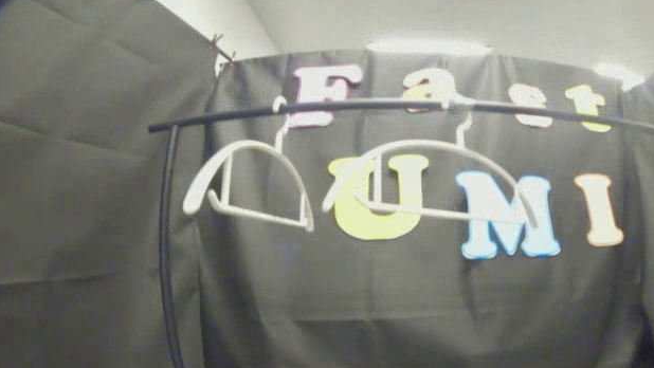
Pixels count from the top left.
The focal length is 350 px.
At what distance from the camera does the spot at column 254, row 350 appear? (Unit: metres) 0.929 m.
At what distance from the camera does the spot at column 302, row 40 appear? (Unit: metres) 2.961 m.
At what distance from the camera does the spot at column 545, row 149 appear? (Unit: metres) 0.944 m.
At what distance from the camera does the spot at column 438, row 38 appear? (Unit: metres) 2.642 m.
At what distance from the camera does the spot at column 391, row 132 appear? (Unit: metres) 1.162 m.
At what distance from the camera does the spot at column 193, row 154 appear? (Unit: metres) 1.238 m.
